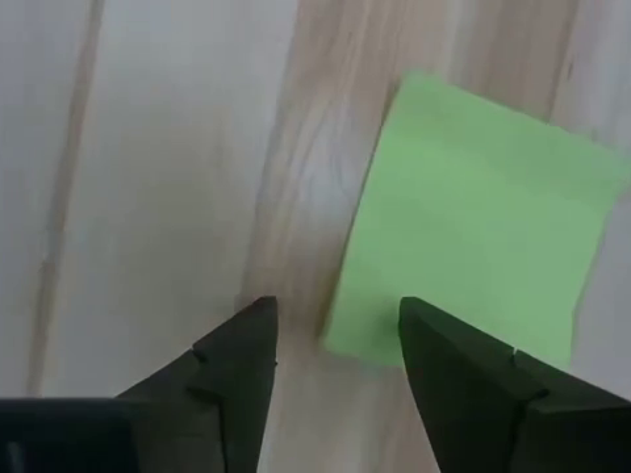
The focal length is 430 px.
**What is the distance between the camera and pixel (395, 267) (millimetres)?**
114

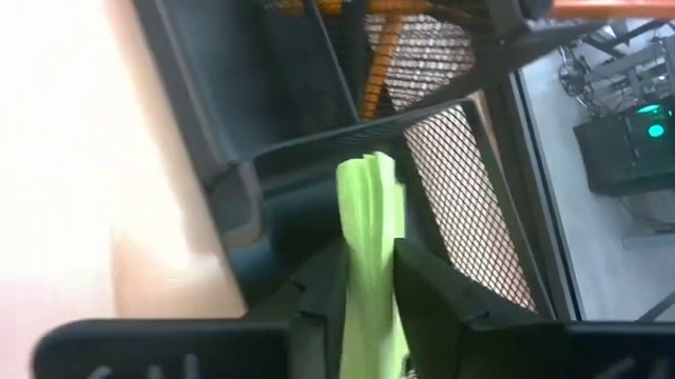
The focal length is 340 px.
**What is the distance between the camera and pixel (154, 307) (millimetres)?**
112

